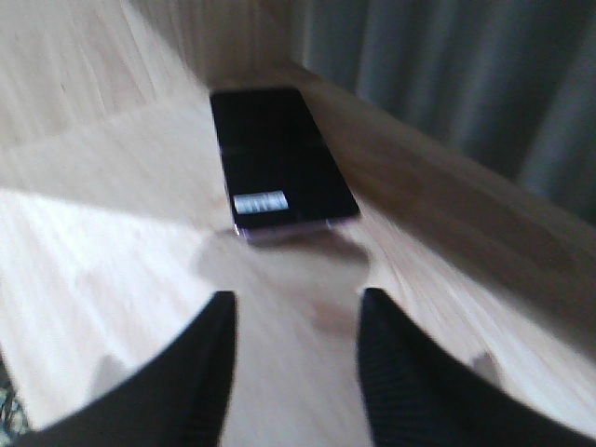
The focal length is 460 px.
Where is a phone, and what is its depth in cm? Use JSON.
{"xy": [286, 186], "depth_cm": 30.4}
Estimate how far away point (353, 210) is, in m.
0.29
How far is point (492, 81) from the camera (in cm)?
38.6
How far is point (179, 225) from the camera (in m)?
0.28
